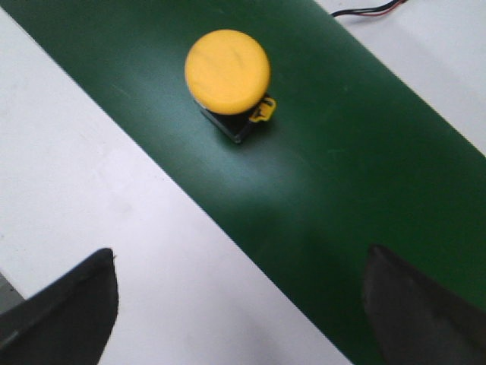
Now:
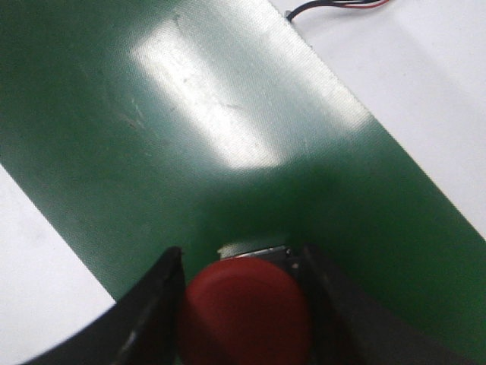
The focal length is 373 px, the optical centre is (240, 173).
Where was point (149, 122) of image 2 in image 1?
hidden
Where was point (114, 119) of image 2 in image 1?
hidden
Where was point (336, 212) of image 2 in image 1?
[384, 153]
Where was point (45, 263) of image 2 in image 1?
[131, 232]
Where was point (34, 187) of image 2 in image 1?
[153, 152]
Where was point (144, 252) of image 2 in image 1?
[242, 194]
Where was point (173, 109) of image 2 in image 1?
hidden
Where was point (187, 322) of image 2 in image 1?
on the gripper
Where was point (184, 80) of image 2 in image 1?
hidden
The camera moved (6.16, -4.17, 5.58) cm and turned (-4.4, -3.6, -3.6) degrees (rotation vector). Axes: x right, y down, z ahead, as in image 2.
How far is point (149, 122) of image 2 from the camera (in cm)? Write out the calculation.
In image 1: hidden, so can't triangulate
Depth ≈ 18.0 cm
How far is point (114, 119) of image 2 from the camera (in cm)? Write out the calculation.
In image 1: hidden, so can't triangulate
Depth ≈ 18.2 cm
